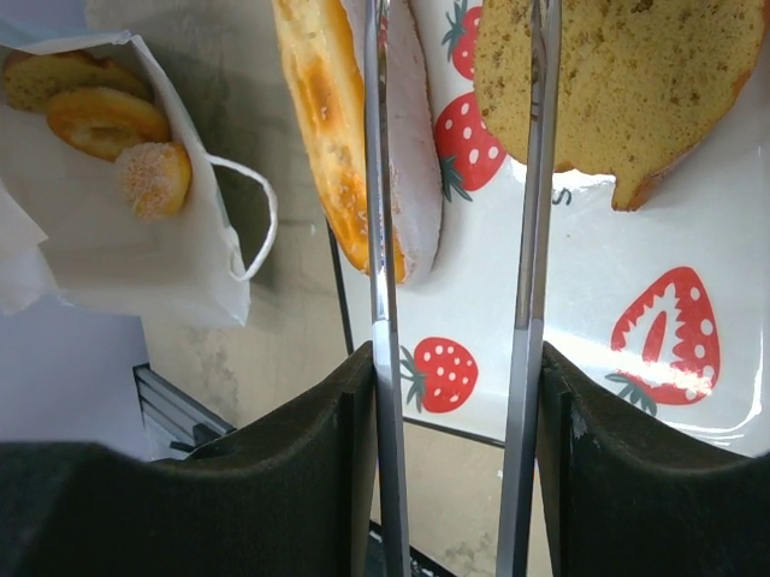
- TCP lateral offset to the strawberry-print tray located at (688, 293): 9 cm right
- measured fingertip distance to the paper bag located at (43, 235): 35 cm
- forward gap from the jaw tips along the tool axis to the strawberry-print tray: 5 cm
